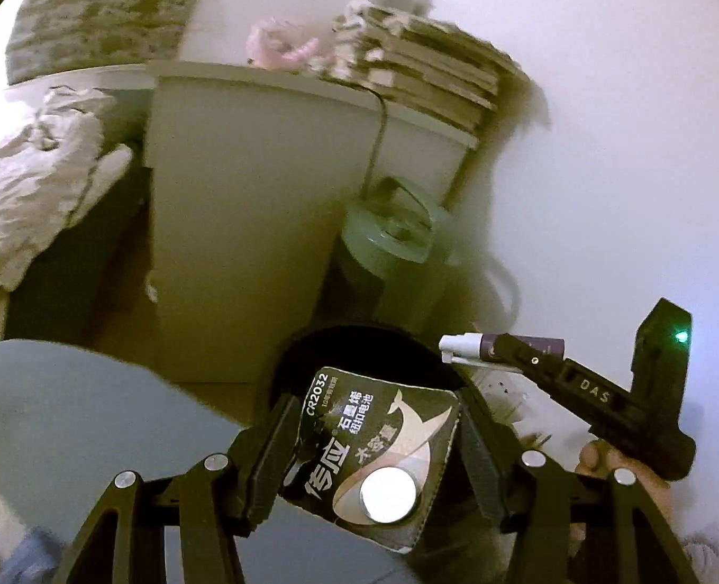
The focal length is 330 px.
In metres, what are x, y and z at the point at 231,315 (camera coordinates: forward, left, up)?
(0.652, 0.270, -0.046)

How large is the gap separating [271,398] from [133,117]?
1.273 metres

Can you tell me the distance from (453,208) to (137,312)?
931 mm

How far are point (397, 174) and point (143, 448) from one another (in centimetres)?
55.4

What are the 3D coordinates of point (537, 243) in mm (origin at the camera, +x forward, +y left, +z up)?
(478, -293, 86)

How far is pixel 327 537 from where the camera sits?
15.2cm

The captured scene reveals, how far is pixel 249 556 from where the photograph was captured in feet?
0.420

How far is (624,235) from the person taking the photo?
0.337 m

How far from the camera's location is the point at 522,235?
506 millimetres

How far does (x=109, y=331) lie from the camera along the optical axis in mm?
737

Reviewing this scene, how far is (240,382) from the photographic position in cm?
79.3

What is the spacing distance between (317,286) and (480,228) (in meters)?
0.346

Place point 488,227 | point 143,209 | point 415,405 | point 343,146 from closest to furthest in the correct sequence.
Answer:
1. point 415,405
2. point 343,146
3. point 488,227
4. point 143,209

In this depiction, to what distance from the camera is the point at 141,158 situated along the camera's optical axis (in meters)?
0.947

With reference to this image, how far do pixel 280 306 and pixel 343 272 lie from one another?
0.722 ft

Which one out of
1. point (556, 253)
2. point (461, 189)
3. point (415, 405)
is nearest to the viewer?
point (415, 405)

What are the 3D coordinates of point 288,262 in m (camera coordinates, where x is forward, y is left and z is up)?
(0.613, 0.136, 0.057)

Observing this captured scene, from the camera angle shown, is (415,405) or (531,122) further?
(531,122)

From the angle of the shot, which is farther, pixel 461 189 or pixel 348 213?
pixel 461 189

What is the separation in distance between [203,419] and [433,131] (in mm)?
558

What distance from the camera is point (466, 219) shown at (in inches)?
25.01

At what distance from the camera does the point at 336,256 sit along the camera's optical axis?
0.539m

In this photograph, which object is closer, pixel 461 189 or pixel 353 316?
pixel 353 316
